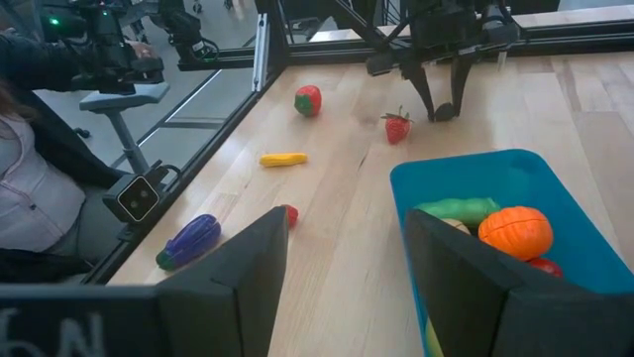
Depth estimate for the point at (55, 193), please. From the viewpoint of this photo, the point at (55, 193) is 641 millimetres away.
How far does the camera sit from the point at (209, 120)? The depth of the point at (209, 120) is 2630 millimetres.
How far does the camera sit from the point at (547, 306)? The point at (547, 306) appears at a camera distance of 51 millimetres.
